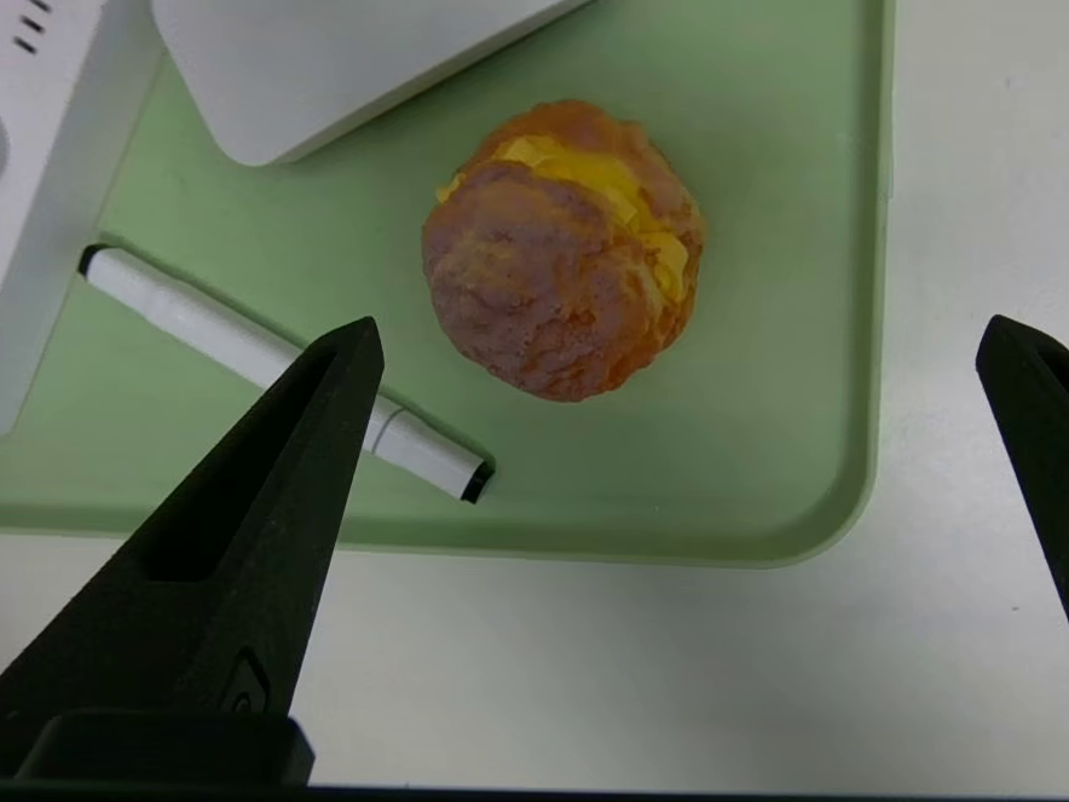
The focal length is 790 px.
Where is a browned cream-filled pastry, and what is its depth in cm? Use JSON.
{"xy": [562, 236], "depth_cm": 18.5}
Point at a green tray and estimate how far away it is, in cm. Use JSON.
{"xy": [703, 469], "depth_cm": 25.0}
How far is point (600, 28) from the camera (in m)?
0.23
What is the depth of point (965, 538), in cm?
24.2
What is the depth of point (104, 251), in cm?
25.6
